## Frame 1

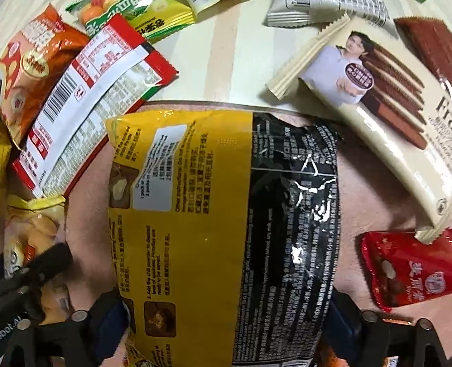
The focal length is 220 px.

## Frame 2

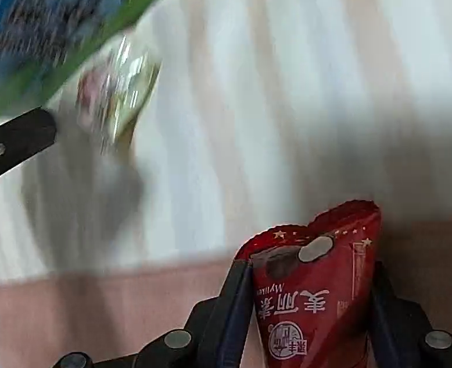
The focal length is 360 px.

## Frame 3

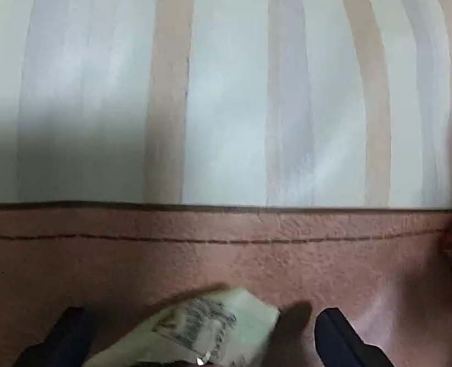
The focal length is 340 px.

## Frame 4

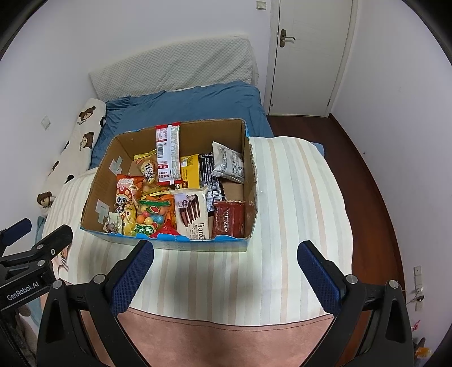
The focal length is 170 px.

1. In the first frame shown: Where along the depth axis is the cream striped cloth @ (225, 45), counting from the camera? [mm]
102
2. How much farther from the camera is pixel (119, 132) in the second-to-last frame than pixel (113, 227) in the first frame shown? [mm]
25
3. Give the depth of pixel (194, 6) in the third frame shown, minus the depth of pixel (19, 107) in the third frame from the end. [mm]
-193
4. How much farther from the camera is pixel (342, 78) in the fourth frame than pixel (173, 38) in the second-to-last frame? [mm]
1259
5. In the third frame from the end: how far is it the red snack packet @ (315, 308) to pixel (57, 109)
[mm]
268
